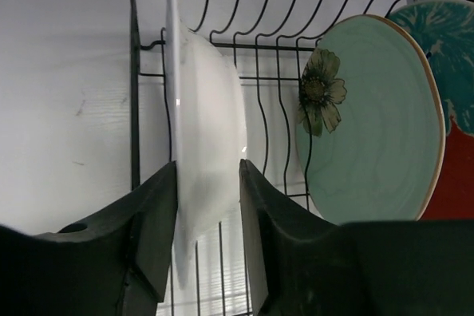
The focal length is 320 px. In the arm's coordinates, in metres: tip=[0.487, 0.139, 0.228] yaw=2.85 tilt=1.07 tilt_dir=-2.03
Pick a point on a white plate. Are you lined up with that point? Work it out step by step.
White plate: at (207, 110)
Going straight down, the gripper lands at: (203, 168)
Error right in the image ≈ 0.002 m
Error up in the image ≈ 0.030 m
Image right, in the arm's axes = (cos(yaw), sin(yaw)) = (cos(2.85), sin(2.85)) = (-0.958, 0.287)
Image up, in the arm's axes = (-sin(yaw), cos(yaw)) = (-0.287, -0.958)
Move = error right · image right + error up · image up = 0.002 · (-0.958, 0.287) + 0.030 · (-0.287, -0.958) = (-0.011, -0.028) m
New position = tip + move = (0.487, 0.139) + (-0.011, -0.028) = (0.476, 0.111) m
Distance to move = √((-0.011)² + (-0.028)²) = 0.030 m
Lined up (within 0.02 m)? 0.030 ≥ 0.02, so no
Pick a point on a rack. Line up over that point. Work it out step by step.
Rack: at (270, 46)
Going straight down, the gripper lands at: (203, 168)
Error right in the image ≈ 0.125 m
Error up in the image ≈ 0.153 m
Image right, in the arm's axes = (cos(yaw), sin(yaw)) = (cos(2.85), sin(2.85)) = (-0.958, 0.287)
Image up, in the arm's axes = (-sin(yaw), cos(yaw)) = (-0.287, -0.958)
Move = error right · image right + error up · image up = 0.125 · (-0.958, 0.287) + 0.153 · (-0.287, -0.958) = (-0.164, -0.111) m
New position = tip + move = (0.487, 0.139) + (-0.164, -0.111) = (0.323, 0.028) m
Distance to move = √((-0.164)² + (-0.111)²) = 0.198 m
Lined up before the move (within 0.02 m)? 0.198 ≥ 0.02, so no
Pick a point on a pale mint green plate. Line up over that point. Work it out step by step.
Pale mint green plate: at (368, 94)
Going straight down, the gripper lands at: (203, 168)
Error right in the image ≈ 0.155 m
Error up in the image ≈ 0.063 m
Image right, in the arm's axes = (cos(yaw), sin(yaw)) = (cos(2.85), sin(2.85)) = (-0.958, 0.287)
Image up, in the arm's axes = (-sin(yaw), cos(yaw)) = (-0.287, -0.958)
Move = error right · image right + error up · image up = 0.155 · (-0.958, 0.287) + 0.063 · (-0.287, -0.958) = (-0.167, -0.016) m
New position = tip + move = (0.487, 0.139) + (-0.167, -0.016) = (0.320, 0.123) m
Distance to move = √((-0.167)² + (-0.016)²) = 0.168 m
Lined up before the move (within 0.02 m)? 0.168 ≥ 0.02, so no
